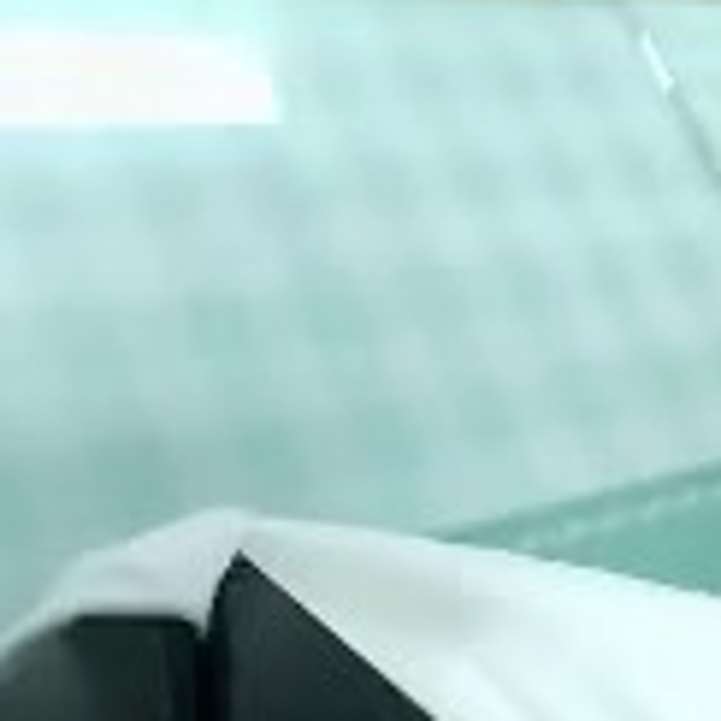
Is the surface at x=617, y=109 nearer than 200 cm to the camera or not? Yes.
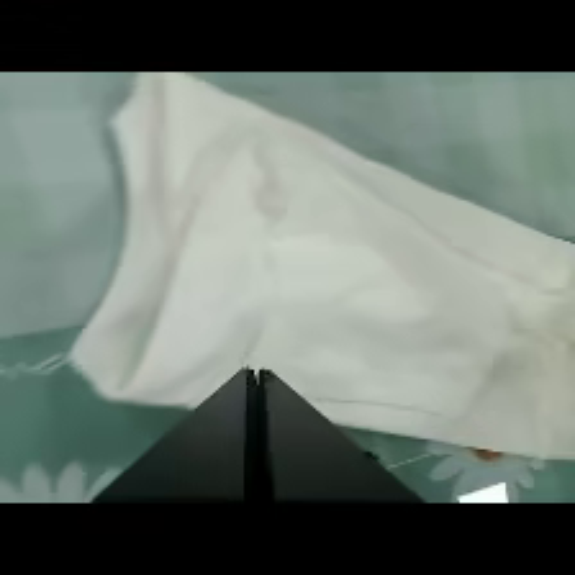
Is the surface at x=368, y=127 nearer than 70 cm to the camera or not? Yes.
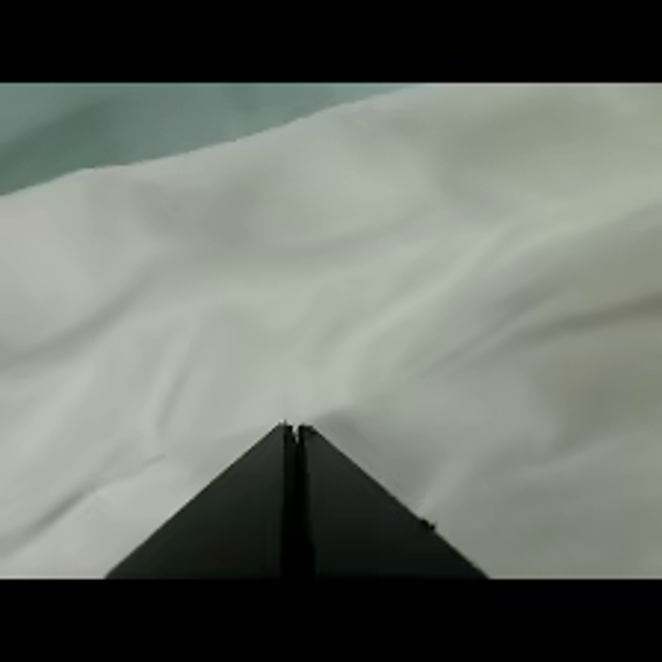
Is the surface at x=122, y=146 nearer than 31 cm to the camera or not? Yes.
